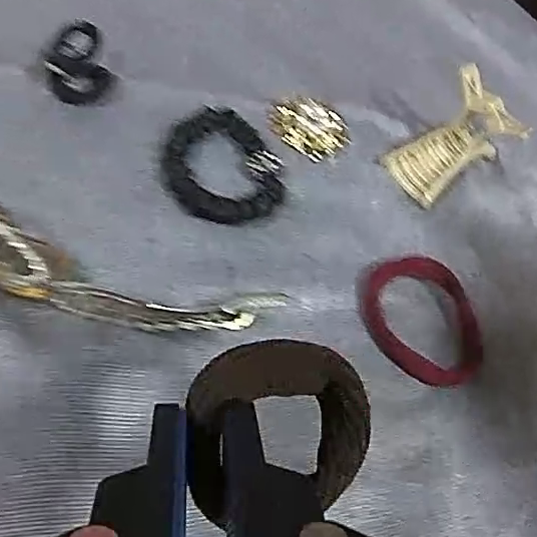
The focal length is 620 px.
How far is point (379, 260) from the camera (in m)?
0.253
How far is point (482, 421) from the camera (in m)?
0.220
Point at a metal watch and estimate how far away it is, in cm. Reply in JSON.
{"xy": [81, 293], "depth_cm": 20.2}
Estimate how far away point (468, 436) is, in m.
0.214
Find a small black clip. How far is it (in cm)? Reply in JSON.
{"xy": [77, 65], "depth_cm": 25.5}
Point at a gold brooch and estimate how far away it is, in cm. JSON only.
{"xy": [308, 128], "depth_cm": 28.1}
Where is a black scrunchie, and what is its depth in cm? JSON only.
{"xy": [225, 165], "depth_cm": 25.6}
